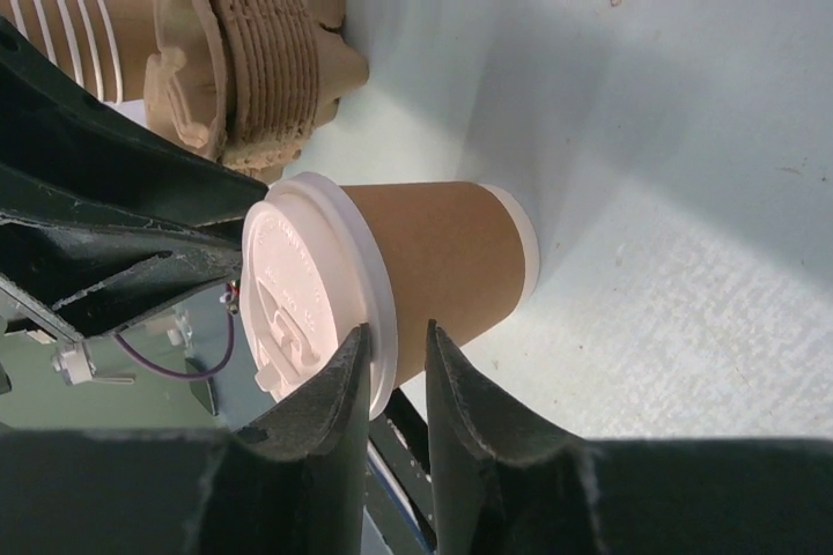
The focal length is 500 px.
Input: To center the gripper on the top lid, go left or right?
Output: left
Input: Verify: TCP axis passes within 20mm of the cup at column 392, row 257.
Output: yep
Input: Ignoring left-right and up-down, how far ahead of the fingers along the tool axis is the top lid?
Output: approx. 15mm
Input: how far do I still have to push forward to be even with the cup at column 392, row 257
Output: approx. 23mm
